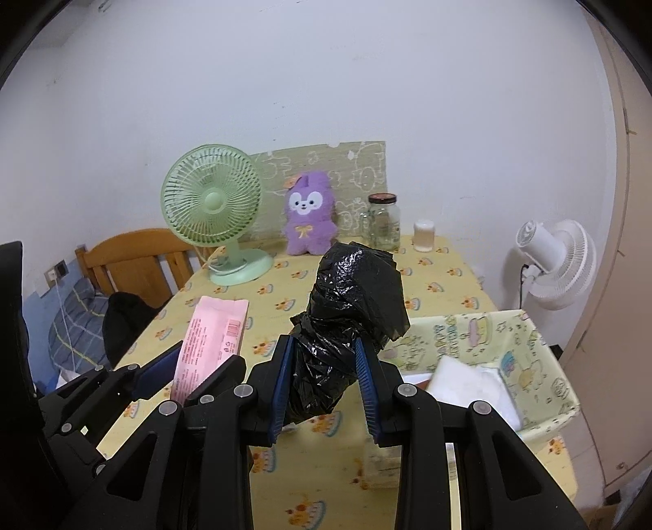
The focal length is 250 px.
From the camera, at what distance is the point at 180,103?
1.803 feet

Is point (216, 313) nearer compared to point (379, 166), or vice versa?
point (216, 313)

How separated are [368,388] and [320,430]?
21.5 cm

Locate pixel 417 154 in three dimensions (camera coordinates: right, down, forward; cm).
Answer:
(25.5, -34.2, 59.5)

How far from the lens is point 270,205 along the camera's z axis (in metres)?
0.716

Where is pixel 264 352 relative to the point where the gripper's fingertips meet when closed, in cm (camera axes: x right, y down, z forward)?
(-9.4, 7.7, 24.2)

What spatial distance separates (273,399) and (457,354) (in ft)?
0.850

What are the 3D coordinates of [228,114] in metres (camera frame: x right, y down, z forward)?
(-0.276, -0.478, 0.577)

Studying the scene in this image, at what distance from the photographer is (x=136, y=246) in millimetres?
795

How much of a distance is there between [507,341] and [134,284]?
1263 millimetres

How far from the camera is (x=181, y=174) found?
1.296 ft

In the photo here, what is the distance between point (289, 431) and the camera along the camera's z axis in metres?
0.251

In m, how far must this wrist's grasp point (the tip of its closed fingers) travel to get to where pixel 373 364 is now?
0.039

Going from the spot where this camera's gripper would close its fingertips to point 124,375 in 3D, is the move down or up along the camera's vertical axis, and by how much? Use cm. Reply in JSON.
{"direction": "down", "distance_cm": 1.8}

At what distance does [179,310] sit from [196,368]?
438 millimetres

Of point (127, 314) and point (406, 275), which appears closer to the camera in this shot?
point (406, 275)

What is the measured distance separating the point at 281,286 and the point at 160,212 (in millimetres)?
595

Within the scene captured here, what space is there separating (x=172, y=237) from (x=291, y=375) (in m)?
0.858

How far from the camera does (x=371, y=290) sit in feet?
0.374

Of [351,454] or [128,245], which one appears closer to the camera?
[351,454]

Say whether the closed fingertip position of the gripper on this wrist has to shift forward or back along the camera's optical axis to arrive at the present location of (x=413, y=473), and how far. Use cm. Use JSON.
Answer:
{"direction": "back", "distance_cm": 8.5}

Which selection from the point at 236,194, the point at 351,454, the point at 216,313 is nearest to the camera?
the point at 216,313

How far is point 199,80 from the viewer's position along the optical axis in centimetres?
51.3

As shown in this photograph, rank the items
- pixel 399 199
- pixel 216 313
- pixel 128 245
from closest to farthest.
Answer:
pixel 216 313 < pixel 399 199 < pixel 128 245

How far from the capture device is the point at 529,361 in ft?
0.647

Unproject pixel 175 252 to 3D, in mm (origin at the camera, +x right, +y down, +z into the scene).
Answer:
(-542, -97, 797)

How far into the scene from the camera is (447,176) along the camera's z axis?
2.010 ft
